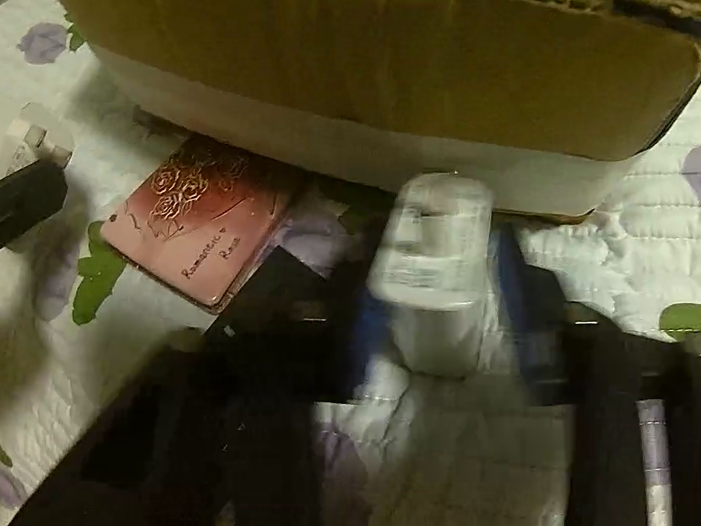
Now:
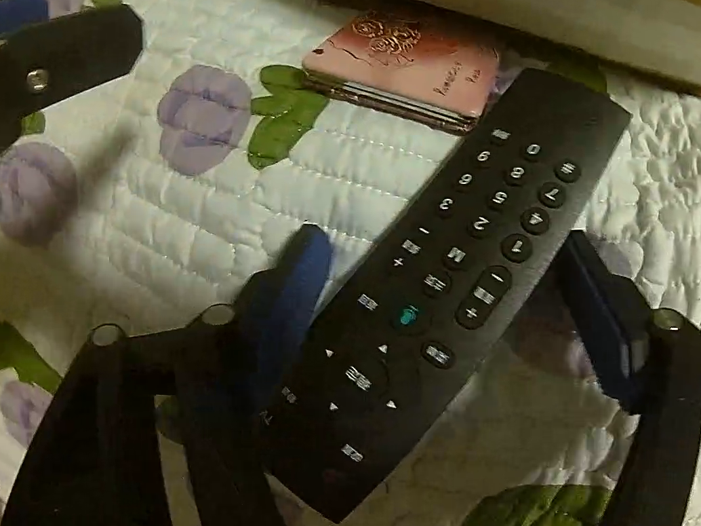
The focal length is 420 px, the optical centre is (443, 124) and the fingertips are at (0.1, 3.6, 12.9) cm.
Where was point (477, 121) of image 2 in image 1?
[221, 308]
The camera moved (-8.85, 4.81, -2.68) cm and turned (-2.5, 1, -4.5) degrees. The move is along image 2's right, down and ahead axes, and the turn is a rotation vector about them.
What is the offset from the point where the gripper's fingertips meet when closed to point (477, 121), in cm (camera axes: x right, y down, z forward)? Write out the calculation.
Match in image 1: (221, 308)
Lens distortion: too large to triangulate
Depth by eye ≈ 13.7 cm
Right of the camera = (x - centre x) · depth / focal length = (477 - 443) · 13.7 / 420 = 1.1 cm
Down from the camera = (y - centre y) · depth / focal length = (121 - 124) · 13.7 / 420 = -0.1 cm
Offset = (right, down, depth) - fingertips = (1.1, -0.1, 13.7) - (0.1, 3.6, 12.9) = (1.0, -3.7, 0.8) cm
Would closing now pinch that exact spot? no
